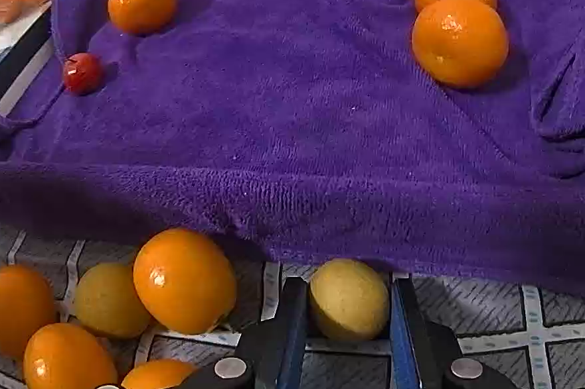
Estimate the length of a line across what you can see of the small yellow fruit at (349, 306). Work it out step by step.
Actual span ≈ 2.3 cm
Edges: (349, 260), (349, 340)
Span in pixels = 340 − 260 = 80 px
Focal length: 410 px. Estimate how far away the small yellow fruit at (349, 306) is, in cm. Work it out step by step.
Depth = focal length × actual span / span in pixels = 410 × 2.3 / 80 = 11.8 cm
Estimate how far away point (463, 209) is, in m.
0.10
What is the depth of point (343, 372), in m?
0.11
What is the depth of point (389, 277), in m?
0.13
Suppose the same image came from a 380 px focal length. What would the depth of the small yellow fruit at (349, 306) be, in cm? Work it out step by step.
Depth = focal length × actual span / span in pixels = 380 × 2.3 / 80 = 10.9 cm
